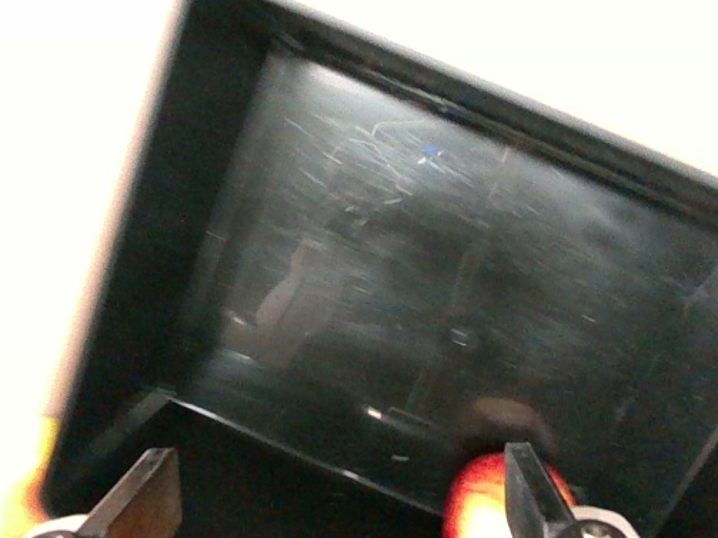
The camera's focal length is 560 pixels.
To find the box @ (490, 259) in a copy of this photo rotated 180 degrees, should you look on the left or right?
left
Answer false or true: in the wrist camera view, the gripper is to the right of the apple @ (478, 528).
false
In an upside-down mirrored copy of this picture, flipped only top to bottom, which half holds the apple @ (478, 528): right or left?
right
